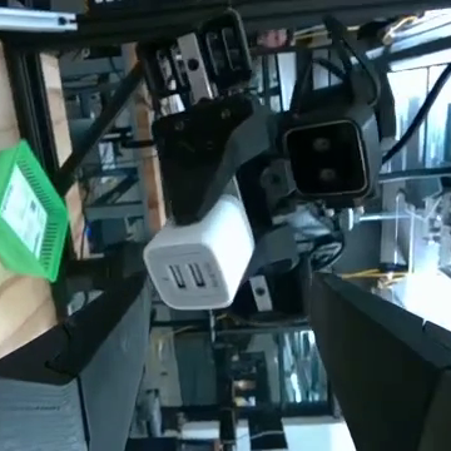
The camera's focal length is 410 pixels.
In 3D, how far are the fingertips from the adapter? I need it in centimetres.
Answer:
4 cm
